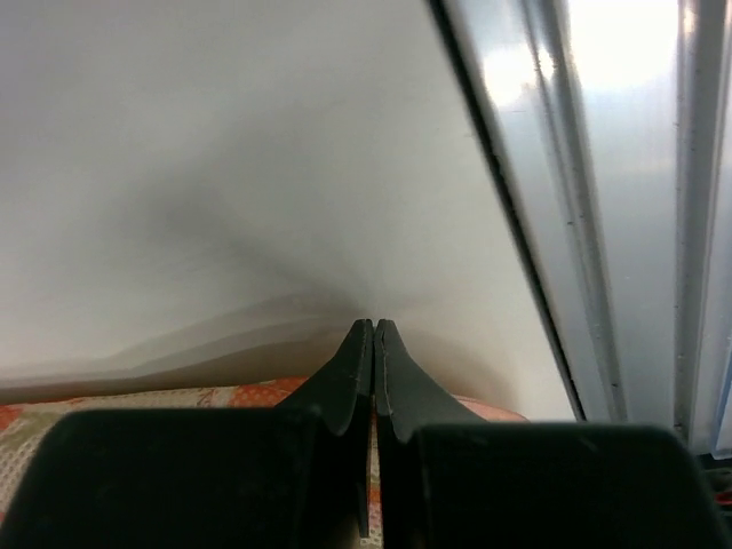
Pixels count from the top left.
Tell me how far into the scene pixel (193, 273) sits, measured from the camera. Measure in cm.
about 13.8 cm

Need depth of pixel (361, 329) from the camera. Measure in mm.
about 134 mm

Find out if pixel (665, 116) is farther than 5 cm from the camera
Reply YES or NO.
YES

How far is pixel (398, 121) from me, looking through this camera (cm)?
about 10.4 cm

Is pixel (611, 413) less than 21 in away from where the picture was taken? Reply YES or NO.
YES

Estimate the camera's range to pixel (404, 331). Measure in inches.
about 6.5 in

